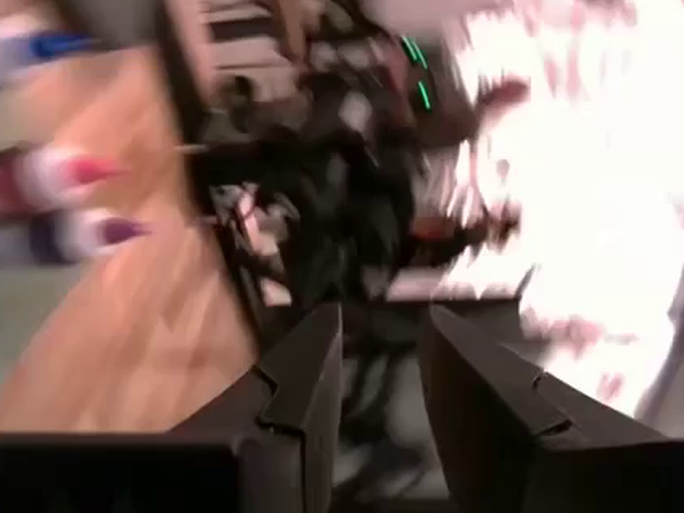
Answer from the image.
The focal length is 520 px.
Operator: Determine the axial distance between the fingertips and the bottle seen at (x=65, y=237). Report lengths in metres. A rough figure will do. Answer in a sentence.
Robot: The bottle seen at (x=65, y=237) is 0.16 m ahead.
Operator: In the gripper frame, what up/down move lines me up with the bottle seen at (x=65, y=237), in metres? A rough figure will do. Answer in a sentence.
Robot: Move 0.03 m down.
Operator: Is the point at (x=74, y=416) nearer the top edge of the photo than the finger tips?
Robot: No.
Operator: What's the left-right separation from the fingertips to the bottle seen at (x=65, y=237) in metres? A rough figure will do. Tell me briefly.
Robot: 0.16 m left, approximately.
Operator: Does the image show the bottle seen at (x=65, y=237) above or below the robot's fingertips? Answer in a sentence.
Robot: In the image, the bottle seen at (x=65, y=237) is above the robot's fingertips.
